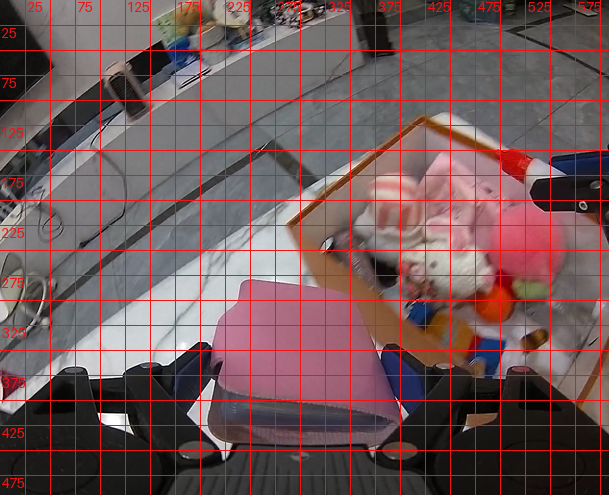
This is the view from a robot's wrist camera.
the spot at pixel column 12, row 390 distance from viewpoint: 634 millimetres.
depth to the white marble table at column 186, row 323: 441 millimetres.
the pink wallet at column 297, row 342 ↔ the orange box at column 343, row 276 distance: 153 millimetres.
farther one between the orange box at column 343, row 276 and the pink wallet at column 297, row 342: The orange box.
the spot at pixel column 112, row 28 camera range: 1065 millimetres.
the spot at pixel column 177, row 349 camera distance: 420 millimetres.
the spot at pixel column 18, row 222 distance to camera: 1098 millimetres.
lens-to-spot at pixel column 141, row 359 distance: 426 millimetres.
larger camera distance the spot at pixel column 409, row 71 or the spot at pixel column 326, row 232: The spot at pixel column 409, row 71.
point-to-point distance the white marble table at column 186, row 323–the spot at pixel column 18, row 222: 1257 millimetres.
